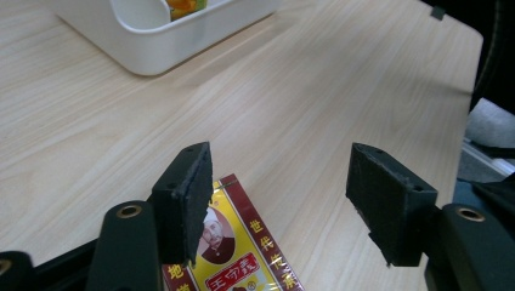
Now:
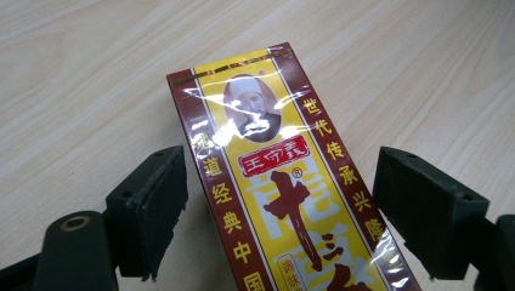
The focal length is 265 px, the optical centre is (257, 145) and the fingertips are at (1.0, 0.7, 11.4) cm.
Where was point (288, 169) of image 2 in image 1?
[244, 284]
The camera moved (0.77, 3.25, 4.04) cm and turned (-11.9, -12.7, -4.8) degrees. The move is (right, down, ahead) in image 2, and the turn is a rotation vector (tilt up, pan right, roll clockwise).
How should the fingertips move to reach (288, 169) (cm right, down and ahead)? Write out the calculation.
In image 1: (244, 284)
Lens distortion: small
With the camera's turn undone = (244, 284) rotated by (11.9, 12.7, 4.8) degrees = (293, 222)
Shift in y = 222 - 169 = 53 px
Pixels from centre = 222 - 145 = 77 px
Depth = (focal length × move down - pixels from centre × move ahead) / shift = (265 × 3.25 - 77 × 4.04) / 53 = (861.25 - 311.08) / 53 = 550.17 / 53 = 10.4 cm
Right of the camera = (x - centre x) × depth / focal length = (288 - 257) × 10.4 / 265 = 1.2 cm
Down from the camera = (y - centre y) × depth / focal length = (169 - 145) × 10.4 / 265 = 0.9 cm
Offset = (right, down, depth) - fingertips = (1.2, 0.9, 10.4) - (1.0, 0.7, 11.4) = (0.2, 0.2, -1.0) cm
Would closing now pinch that exact spot? yes
